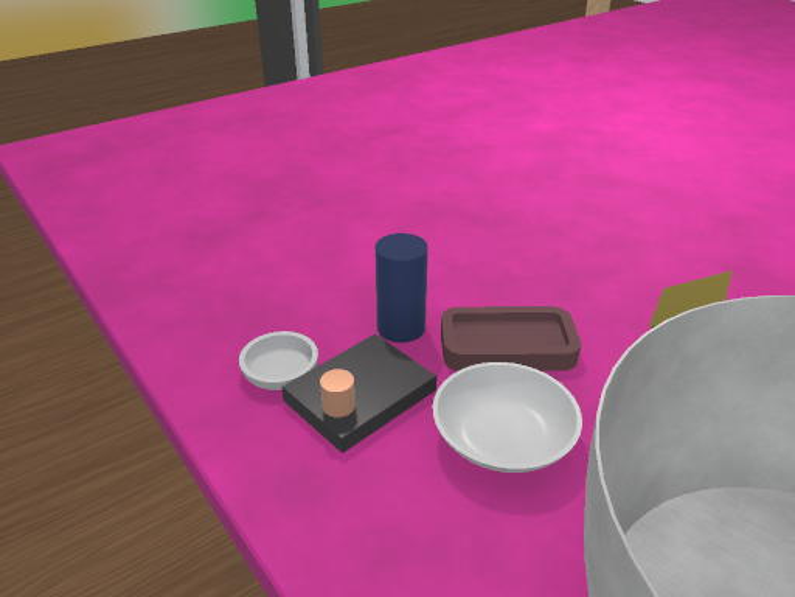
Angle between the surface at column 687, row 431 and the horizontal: 78°
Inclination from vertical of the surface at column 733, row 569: 90°
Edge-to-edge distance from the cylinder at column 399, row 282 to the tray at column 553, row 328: 0.5 in
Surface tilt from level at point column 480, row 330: 0°
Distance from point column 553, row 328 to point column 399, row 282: 5.0 in
